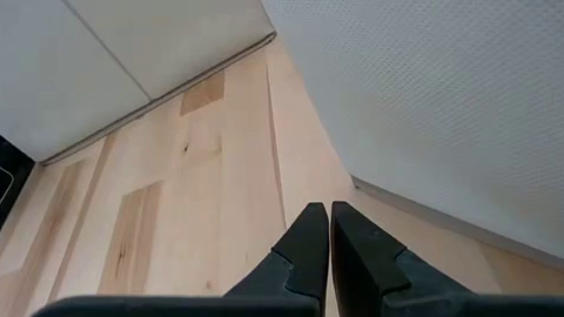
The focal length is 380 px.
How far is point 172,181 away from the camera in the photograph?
28.4 cm

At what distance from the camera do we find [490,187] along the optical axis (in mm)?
129

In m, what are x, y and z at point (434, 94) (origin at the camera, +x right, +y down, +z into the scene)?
(0.048, -0.020, 0.119)

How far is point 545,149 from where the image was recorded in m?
0.107

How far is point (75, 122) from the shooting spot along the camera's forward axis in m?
0.374

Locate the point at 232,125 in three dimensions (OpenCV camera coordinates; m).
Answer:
(-0.039, -0.026, 0.298)

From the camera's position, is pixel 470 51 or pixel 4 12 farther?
pixel 4 12

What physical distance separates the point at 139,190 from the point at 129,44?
0.447 ft

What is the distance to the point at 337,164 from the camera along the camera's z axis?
224mm

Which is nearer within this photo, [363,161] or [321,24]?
[321,24]

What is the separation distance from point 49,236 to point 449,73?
1.048 feet

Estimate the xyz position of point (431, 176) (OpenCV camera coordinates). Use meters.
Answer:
(0.061, 0.007, 0.154)

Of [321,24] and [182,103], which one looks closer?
[321,24]

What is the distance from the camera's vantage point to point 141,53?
13.55 inches

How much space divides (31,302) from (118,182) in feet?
0.336

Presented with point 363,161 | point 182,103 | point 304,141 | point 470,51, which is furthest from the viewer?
point 182,103

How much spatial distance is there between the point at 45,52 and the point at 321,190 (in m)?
0.272

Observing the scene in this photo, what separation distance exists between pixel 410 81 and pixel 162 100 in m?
0.303

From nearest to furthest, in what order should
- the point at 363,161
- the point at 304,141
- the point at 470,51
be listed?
1. the point at 470,51
2. the point at 363,161
3. the point at 304,141

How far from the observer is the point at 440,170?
145mm

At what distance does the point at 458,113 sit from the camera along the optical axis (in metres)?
0.118

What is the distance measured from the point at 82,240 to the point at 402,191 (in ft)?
0.768

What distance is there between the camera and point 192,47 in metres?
0.353
